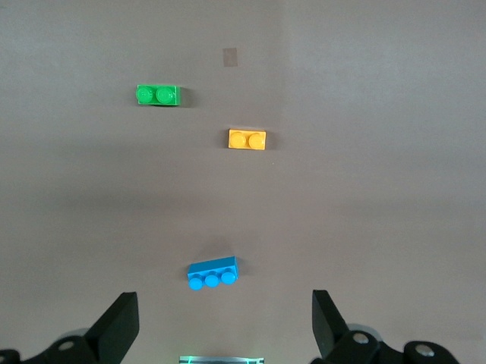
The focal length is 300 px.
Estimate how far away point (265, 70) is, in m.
0.507
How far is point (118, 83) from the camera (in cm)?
50.4
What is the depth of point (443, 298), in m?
0.637
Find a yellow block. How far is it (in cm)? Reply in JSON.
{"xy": [241, 139], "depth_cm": 50.2}
